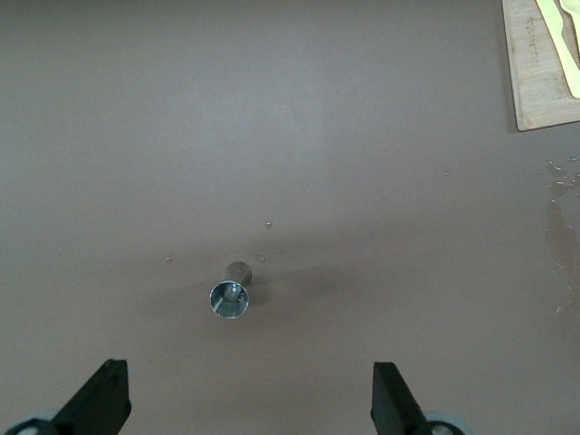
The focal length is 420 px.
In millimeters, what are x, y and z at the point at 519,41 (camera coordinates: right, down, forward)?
(318, -245, 577)

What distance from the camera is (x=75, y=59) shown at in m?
0.572

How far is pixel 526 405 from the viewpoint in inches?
26.62

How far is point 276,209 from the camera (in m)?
0.614

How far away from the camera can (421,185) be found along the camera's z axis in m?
0.616

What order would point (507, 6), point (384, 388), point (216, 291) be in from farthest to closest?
point (507, 6)
point (216, 291)
point (384, 388)

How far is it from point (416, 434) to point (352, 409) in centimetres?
61.4

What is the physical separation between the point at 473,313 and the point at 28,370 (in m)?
0.698

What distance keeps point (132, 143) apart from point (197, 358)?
0.342m

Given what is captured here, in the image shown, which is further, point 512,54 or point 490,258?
point 490,258

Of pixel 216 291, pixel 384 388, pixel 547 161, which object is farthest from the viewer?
pixel 547 161

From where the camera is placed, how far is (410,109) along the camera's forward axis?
1.966 feet

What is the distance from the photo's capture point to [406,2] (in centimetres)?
57.7

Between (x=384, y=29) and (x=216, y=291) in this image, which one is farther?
(x=384, y=29)

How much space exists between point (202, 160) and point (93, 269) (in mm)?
234

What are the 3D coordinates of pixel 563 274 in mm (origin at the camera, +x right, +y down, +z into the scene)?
(419, 88, 645)

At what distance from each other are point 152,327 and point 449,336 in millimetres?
461

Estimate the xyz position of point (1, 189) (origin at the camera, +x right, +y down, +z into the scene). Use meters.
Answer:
(-0.424, -0.042, 0.594)

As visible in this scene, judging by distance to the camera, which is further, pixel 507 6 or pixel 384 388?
pixel 507 6

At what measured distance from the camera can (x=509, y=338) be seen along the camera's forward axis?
2.158 ft

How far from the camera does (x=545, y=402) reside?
2.218 feet

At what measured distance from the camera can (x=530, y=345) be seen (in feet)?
2.168

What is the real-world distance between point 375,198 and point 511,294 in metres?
0.262
